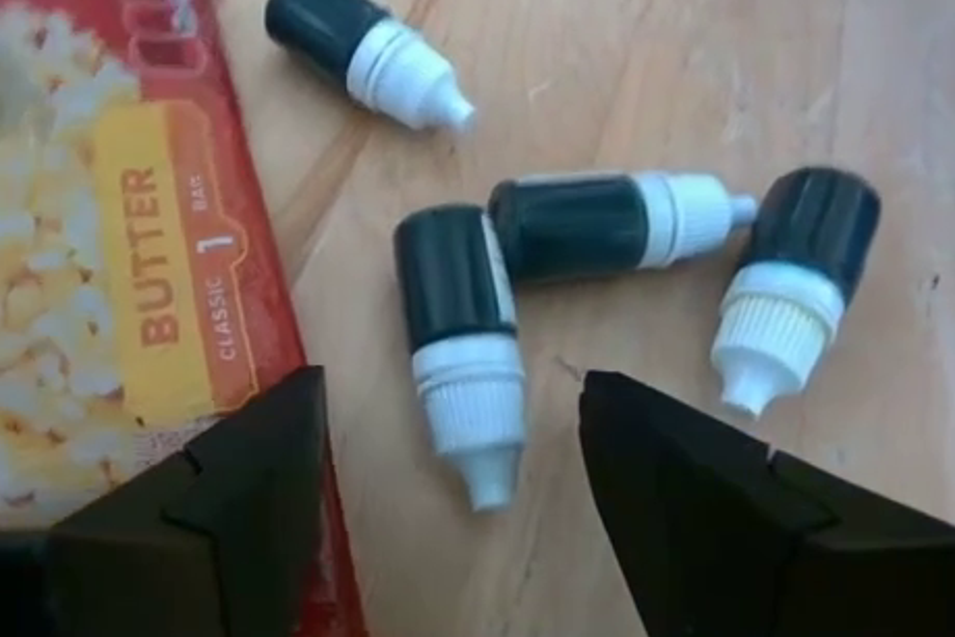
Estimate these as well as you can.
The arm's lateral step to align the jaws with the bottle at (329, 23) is 0.021 m to the left.
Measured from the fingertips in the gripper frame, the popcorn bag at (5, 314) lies 0.066 m to the left, 0.016 m up and 0.006 m back.
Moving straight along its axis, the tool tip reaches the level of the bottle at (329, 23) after 0.040 m.
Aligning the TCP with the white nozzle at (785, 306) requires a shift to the right.
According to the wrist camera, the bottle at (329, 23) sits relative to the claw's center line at 0.056 m up.
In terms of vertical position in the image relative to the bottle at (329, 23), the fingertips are further down.
